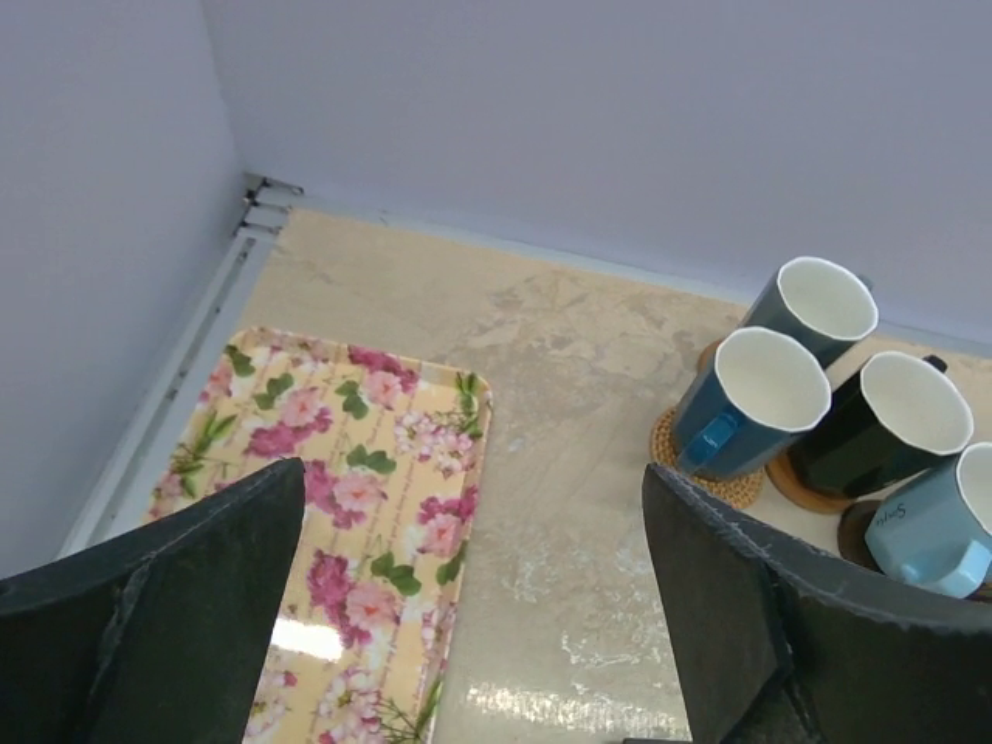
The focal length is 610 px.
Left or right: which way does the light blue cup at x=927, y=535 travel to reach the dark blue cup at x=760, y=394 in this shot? Left
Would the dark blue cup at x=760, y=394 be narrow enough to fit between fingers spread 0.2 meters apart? Yes
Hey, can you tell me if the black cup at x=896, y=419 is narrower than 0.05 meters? No
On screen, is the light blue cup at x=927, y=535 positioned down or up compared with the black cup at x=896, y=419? Down
